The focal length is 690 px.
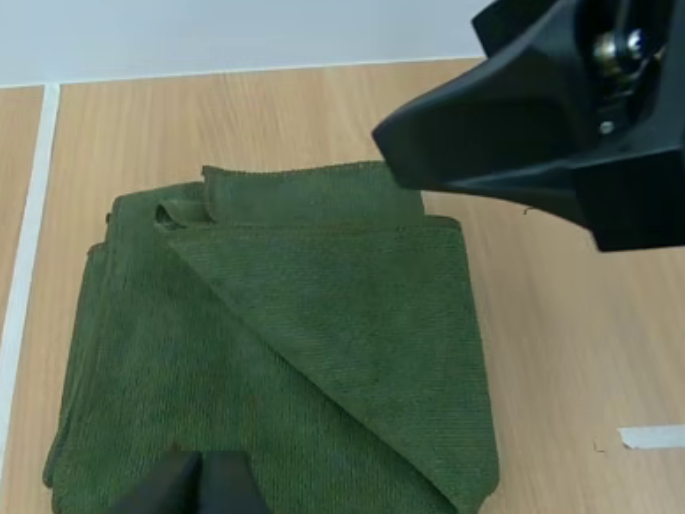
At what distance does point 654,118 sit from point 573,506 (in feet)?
0.859

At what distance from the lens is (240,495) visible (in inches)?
3.86

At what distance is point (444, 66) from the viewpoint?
0.526m

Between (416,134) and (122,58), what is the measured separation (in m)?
0.343

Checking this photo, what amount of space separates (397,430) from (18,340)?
0.721ft

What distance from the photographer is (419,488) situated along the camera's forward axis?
0.319m

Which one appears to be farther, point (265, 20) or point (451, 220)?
point (265, 20)

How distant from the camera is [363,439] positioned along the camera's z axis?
0.336 metres

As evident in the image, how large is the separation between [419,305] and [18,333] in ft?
0.750

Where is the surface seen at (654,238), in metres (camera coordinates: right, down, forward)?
(0.057, -0.003, 0.131)

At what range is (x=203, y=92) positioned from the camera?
0.501 metres

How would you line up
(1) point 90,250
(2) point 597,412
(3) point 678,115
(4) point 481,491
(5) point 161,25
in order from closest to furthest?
(3) point 678,115
(4) point 481,491
(2) point 597,412
(1) point 90,250
(5) point 161,25

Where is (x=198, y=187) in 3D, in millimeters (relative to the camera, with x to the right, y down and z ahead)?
(-88, -42, 414)

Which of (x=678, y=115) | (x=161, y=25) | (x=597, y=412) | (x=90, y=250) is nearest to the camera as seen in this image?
(x=678, y=115)

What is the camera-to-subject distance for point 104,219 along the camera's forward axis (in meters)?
0.429

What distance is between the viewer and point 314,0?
0.476 metres

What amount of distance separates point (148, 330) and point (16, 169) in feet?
0.565

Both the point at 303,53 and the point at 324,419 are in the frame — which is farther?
the point at 303,53

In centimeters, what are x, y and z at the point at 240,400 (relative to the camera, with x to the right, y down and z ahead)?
(-5.3, 7.5, 34.8)

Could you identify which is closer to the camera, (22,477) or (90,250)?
(22,477)

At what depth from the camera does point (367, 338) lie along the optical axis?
1.157ft

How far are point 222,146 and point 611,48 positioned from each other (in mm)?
337

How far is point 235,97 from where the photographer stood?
19.62 inches
